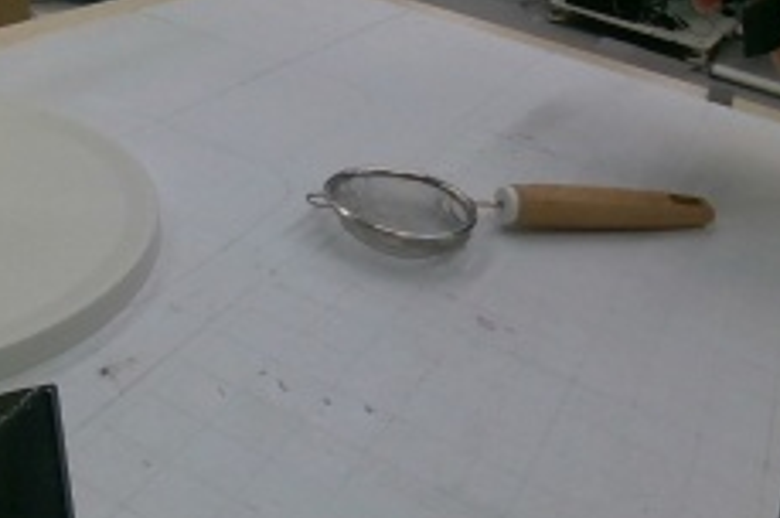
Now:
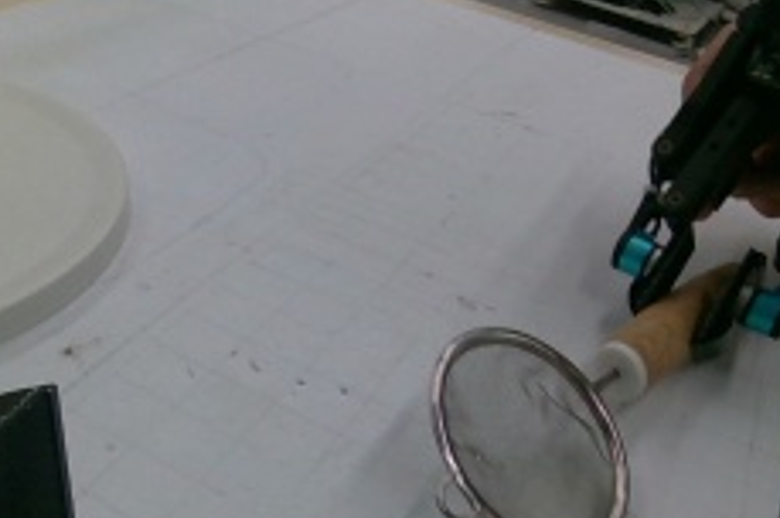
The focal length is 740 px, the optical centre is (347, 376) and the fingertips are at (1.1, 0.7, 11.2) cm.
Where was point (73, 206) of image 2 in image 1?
[107, 230]
